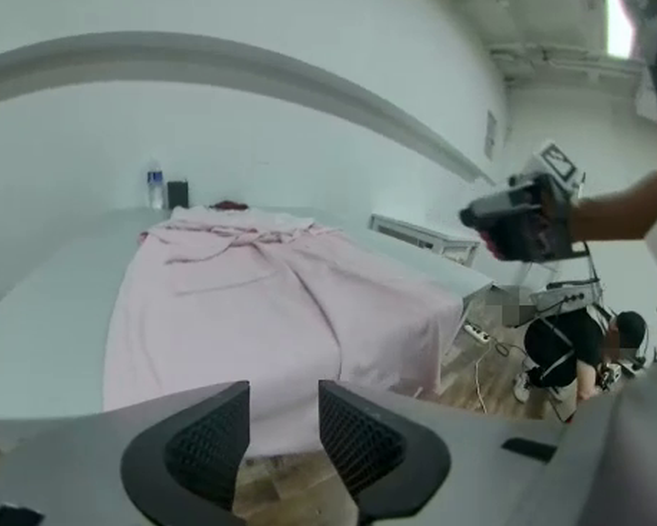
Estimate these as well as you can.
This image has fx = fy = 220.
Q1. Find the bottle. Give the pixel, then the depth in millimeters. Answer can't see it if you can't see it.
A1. <157, 187>, 709 mm

